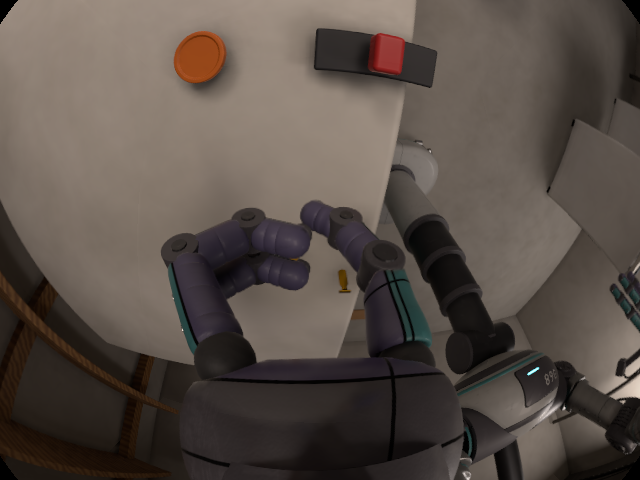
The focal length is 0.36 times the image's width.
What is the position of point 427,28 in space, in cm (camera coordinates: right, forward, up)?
(48.4, 65.7, 95.3)

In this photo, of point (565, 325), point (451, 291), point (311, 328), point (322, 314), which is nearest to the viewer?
point (451, 291)

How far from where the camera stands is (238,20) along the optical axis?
0.168m

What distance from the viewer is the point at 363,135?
0.275 metres

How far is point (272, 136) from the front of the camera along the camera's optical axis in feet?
0.887

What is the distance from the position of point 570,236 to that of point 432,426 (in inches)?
129.94

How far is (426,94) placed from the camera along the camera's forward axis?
2.880 ft

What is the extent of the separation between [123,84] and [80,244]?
0.431 m

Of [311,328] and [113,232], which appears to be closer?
[113,232]

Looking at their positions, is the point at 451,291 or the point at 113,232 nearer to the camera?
the point at 113,232

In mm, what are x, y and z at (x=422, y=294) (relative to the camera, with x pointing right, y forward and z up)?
(915, 1903, -487)

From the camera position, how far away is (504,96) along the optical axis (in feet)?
2.701

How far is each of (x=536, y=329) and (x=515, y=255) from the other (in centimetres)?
173.7

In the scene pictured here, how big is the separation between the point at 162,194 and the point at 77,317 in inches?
61.98

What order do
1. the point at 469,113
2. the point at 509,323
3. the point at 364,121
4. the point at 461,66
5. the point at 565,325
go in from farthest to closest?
the point at 509,323 → the point at 565,325 → the point at 469,113 → the point at 461,66 → the point at 364,121

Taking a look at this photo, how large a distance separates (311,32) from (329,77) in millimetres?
61

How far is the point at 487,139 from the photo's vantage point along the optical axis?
1.005 meters

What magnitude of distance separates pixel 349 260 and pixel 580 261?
3.484 metres

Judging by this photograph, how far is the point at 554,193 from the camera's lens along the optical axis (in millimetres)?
1129

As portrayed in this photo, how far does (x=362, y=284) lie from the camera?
71 mm

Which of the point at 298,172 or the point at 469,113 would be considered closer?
the point at 298,172

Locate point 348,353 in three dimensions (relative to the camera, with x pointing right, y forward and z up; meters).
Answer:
(0.308, 2.299, -1.227)

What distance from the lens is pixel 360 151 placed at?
289 millimetres
